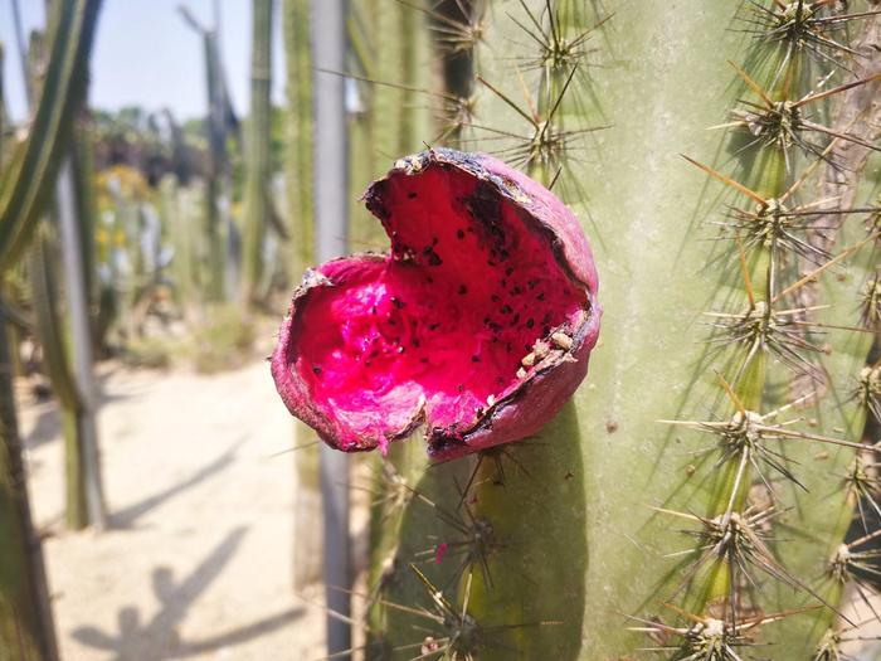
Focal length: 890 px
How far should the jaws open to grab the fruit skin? 6cm
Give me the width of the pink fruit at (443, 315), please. 6cm
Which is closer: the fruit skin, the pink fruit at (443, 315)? the fruit skin
